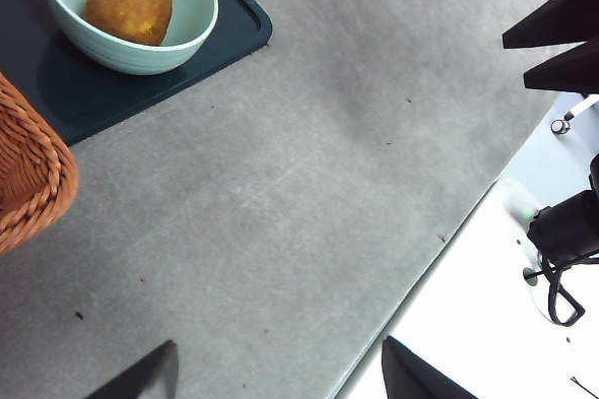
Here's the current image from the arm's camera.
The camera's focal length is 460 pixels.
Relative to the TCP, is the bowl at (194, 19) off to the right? no
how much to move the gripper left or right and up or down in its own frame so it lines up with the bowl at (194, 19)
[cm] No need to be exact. left by 7 centimeters, up by 11 centimeters
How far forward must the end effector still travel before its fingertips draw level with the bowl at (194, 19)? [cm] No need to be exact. 29 centimeters
